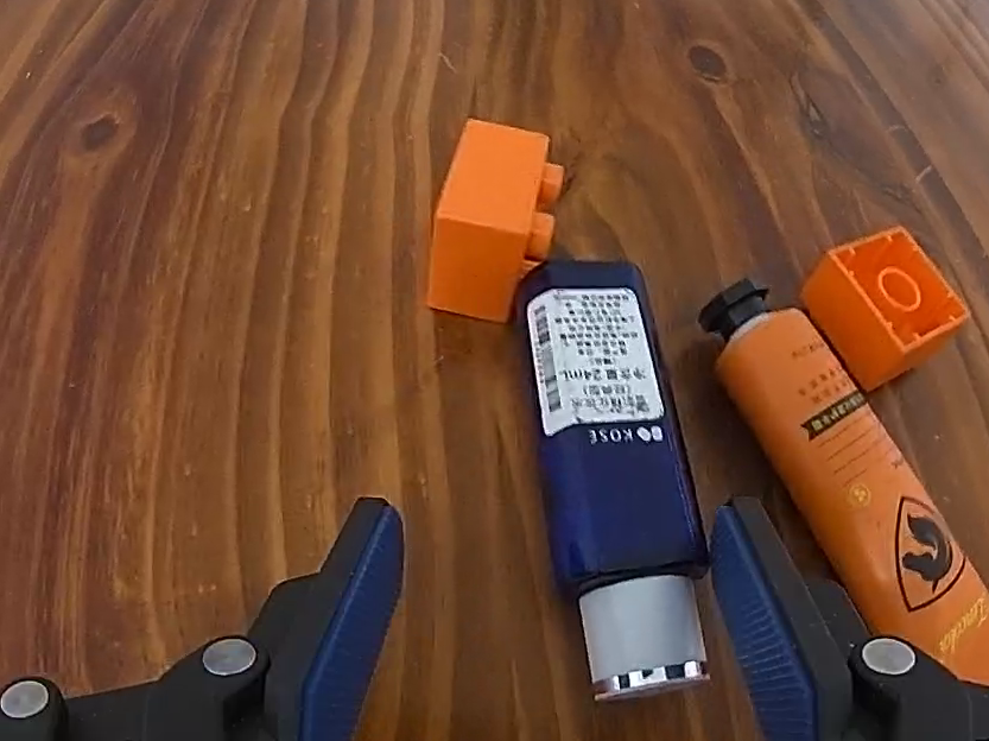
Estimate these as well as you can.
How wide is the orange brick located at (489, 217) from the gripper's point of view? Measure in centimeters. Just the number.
2.4
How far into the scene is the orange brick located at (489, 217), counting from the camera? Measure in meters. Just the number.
0.144
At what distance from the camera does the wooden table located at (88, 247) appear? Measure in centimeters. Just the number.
15.7
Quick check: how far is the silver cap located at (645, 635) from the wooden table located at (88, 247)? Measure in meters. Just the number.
0.156
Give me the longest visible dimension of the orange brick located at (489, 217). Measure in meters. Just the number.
0.044
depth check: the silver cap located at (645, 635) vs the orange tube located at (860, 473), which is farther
orange tube
